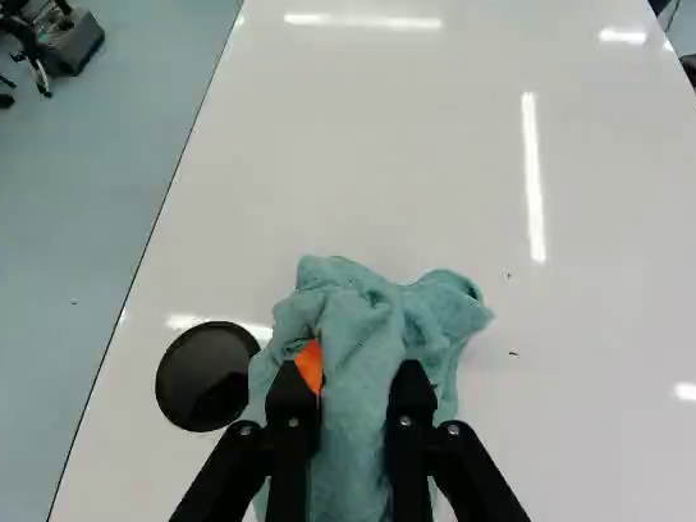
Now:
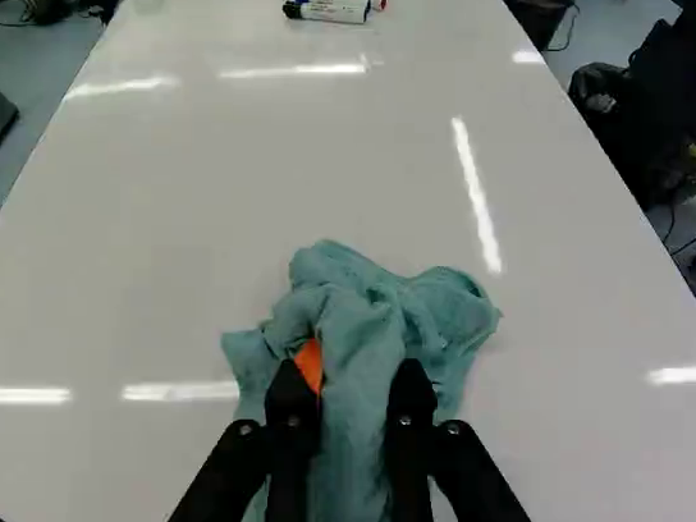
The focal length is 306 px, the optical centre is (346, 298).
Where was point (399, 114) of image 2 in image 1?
[538, 74]
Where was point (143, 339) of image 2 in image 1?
[335, 224]
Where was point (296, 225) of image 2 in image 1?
[449, 156]
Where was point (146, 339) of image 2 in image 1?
[337, 224]
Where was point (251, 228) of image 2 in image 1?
[412, 153]
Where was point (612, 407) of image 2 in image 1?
[690, 322]
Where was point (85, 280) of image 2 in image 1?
[284, 176]
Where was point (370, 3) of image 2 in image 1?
out of view
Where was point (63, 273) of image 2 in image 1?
[266, 168]
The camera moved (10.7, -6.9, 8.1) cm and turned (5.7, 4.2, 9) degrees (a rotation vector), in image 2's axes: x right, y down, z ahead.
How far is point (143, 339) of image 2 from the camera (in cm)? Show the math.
In image 1: (335, 224)
Lens distortion: small
With the camera's turn undone = (335, 224) rotated by (-5.7, -4.2, -9) degrees = (304, 259)
Parallax in x = 304 - 143 = 161 px
Pixels from centre = 304 - 346 = -42 px
Depth = (focal length · move right - pixels from centre · move ahead) / parallax = (306 · 10.7 - (-42) · 8.1) / 161 = (3274.2 - (-340.2)) / 161 = 3614.4 / 161 = 22.4 cm
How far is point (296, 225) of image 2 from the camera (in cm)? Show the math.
In image 1: (449, 156)
Lens distortion: small
With the camera's turn undone = (449, 156) rotated by (-5.7, -4.2, -9) degrees = (401, 182)
Parallax in x = 401 - 296 = 105 px
Pixels from centre = 401 - 346 = 55 px
Depth = (focal length · move right - pixels from centre · move ahead) / parallax = (306 · 10.7 - 55 · 8.1) / 105 = (3274.2 - 445.5) / 105 = 2828.7 / 105 = 26.9 cm
